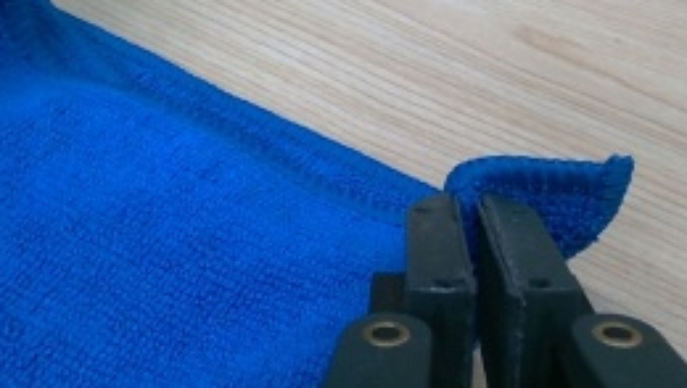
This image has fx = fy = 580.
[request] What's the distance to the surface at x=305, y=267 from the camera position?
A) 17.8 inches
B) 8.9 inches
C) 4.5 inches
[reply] C)
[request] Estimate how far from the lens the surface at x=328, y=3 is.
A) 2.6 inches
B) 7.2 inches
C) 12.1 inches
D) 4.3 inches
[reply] B)
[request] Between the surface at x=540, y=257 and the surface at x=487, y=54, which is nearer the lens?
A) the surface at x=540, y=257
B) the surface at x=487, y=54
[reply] A)
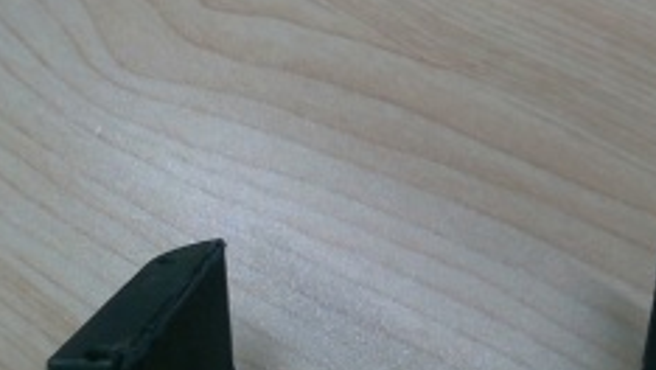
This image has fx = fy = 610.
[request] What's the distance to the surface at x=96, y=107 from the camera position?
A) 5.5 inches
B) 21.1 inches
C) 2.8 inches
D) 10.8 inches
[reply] A)
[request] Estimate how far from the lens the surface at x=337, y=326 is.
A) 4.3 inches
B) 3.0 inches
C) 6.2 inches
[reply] A)
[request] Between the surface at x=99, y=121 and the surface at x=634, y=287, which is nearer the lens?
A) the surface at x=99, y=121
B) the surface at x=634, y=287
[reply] B)
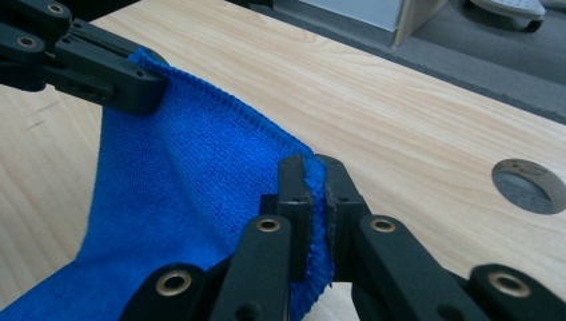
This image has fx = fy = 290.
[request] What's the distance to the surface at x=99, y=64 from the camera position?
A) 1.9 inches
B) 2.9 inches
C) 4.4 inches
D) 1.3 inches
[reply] C)
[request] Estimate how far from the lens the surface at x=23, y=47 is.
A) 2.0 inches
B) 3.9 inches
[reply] B)
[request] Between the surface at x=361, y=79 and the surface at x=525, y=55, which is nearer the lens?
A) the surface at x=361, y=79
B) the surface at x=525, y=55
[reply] A)
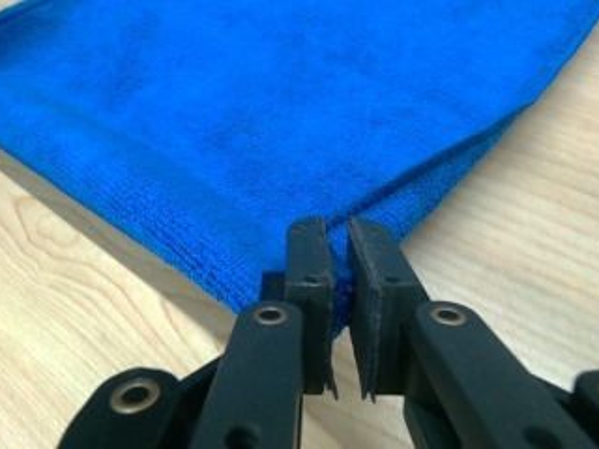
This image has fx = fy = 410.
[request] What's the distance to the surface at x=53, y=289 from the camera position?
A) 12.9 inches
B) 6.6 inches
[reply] B)
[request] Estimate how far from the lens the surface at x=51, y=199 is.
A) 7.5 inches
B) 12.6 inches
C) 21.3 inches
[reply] A)
